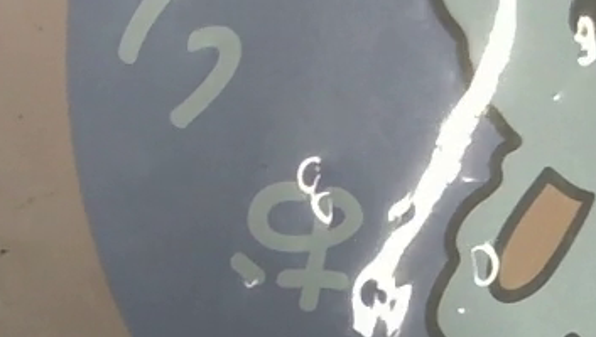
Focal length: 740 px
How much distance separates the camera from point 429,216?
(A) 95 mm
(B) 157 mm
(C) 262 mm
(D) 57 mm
(A) 95 mm
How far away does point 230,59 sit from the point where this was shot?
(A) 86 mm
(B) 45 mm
(A) 86 mm
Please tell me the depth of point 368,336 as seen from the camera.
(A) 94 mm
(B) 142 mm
(A) 94 mm
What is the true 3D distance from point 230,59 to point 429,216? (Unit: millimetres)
32 mm
